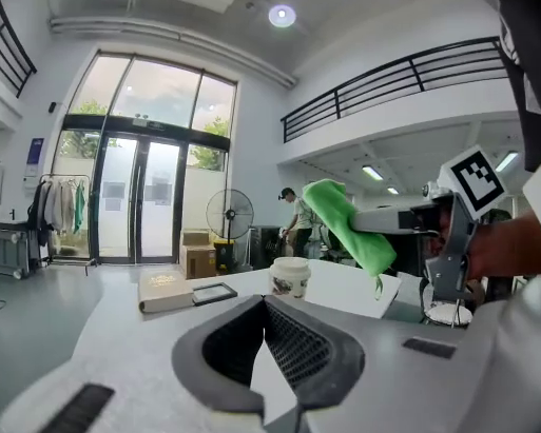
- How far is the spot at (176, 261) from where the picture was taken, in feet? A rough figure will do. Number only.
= 9
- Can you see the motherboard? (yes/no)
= no
